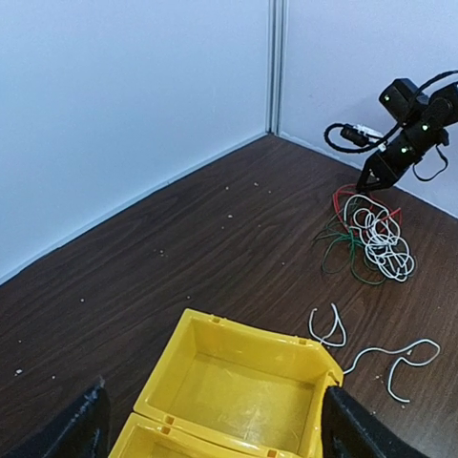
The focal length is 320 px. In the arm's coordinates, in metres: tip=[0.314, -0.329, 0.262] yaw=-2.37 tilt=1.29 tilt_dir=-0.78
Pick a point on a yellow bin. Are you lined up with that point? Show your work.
Yellow bin: pixel (235, 385)
Going straight down, the gripper lands: below the image
Offset right in the image ≈ 0.010 m
Offset up in the image ≈ 0.111 m
Image right, in the arm's axes = (cos(yaw), sin(yaw)) = (cos(-2.37), sin(-2.37)) = (-0.717, -0.697)
Image up, in the arm's axes = (-sin(yaw), cos(yaw)) = (0.697, -0.717)
Move = offset right * image right + offset up * image up = 0.010 * (-0.717, -0.697) + 0.111 * (0.697, -0.717) = (0.070, -0.087) m
Goal = tip + move = (0.314, -0.329) + (0.070, -0.087) = (0.384, -0.416) m
Length of the move = sqrt(0.070^2 + (-0.087)^2) = 0.112 m
Lined up (within 0.02 m)? 0.112 >= 0.02, so no
